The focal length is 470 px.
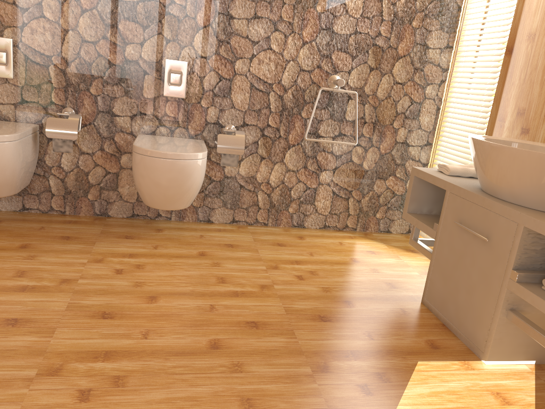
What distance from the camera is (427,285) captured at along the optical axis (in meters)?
2.12

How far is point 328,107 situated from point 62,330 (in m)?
1.90

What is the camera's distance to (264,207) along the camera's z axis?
9.58 feet

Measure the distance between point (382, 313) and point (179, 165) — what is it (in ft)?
3.75

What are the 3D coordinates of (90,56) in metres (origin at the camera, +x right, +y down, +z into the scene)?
(-0.97, -0.78, 2.50)

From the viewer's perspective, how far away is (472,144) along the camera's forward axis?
186 cm

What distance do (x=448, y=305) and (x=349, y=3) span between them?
68.6 inches

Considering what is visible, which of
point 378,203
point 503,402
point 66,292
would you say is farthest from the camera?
point 378,203

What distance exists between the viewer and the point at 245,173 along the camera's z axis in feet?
9.31

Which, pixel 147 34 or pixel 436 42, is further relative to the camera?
pixel 436 42

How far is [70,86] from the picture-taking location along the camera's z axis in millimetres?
2519

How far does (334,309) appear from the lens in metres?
1.99

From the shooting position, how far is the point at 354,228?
308 cm

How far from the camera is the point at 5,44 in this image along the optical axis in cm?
240

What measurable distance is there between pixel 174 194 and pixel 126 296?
643 millimetres

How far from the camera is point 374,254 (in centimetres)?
273

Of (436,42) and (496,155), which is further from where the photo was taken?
(436,42)

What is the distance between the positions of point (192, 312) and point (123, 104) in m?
1.34

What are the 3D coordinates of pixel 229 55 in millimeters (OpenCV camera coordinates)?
(-239, -833, 2632)

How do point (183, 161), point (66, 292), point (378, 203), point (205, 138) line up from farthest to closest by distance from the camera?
point (378, 203), point (205, 138), point (183, 161), point (66, 292)

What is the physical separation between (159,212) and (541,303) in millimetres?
2025

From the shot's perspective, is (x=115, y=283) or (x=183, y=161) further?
(x=183, y=161)

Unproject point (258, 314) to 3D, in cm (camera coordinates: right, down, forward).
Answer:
(-6, 44, 187)
